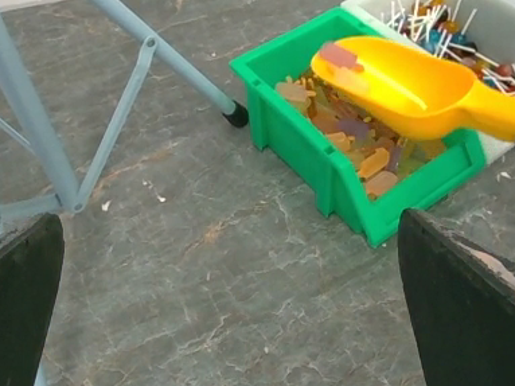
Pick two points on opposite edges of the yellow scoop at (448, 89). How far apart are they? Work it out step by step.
True size ≈ 5.6 cm
Edge pixels: (430, 139), (459, 63)
Size in pixels = √((459 - 430)² + (139 - 63)²) = 81 px
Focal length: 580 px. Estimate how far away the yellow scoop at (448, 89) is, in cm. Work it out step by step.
Depth = focal length × true size / size in pixels = 580 × 5.6 / 81 = 40.1 cm
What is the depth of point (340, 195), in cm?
43.4
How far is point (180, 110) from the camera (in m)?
0.56
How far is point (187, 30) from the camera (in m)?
0.64
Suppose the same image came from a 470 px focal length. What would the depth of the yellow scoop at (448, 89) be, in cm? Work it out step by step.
Depth = focal length × true size / size in pixels = 470 × 5.6 / 81 = 32.5 cm
